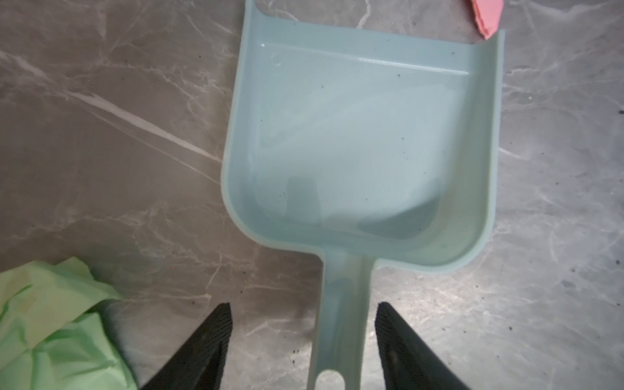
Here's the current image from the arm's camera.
In the gripper's own coordinates, how far up or down is the pale blue dustpan at (x=358, y=175) from its approach axis?
(a) 4.1 cm up (b) 4.1 cm down
a
How far to the side of the end effector does the pale blue dustpan at (x=358, y=175) lie?
(a) 3.1 cm right (b) 3.1 cm left
a
